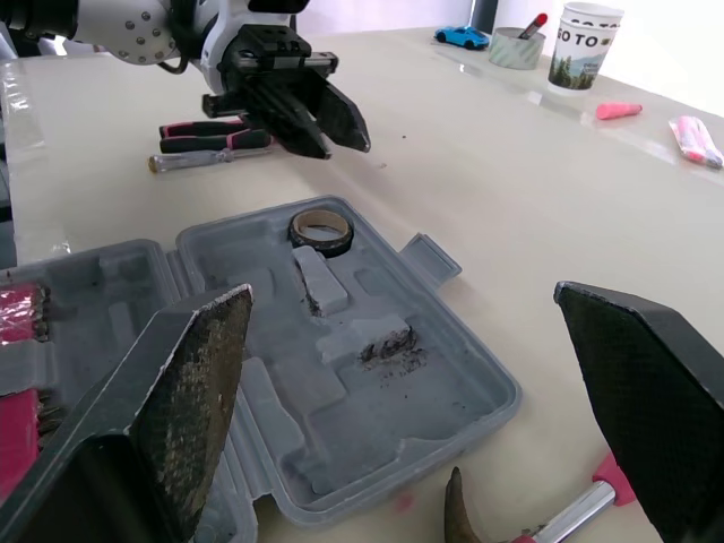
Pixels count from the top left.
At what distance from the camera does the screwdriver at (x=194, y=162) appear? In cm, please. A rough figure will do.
It's about 39 cm away.
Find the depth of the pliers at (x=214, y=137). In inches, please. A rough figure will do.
Approximately 16 in.
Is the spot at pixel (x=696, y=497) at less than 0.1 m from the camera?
Yes
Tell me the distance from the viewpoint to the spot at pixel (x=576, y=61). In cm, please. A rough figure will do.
That's 58 cm.
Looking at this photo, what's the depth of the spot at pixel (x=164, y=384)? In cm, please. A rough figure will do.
It's about 6 cm away.
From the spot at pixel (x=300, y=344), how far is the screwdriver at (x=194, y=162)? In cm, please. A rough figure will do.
Roughly 24 cm.
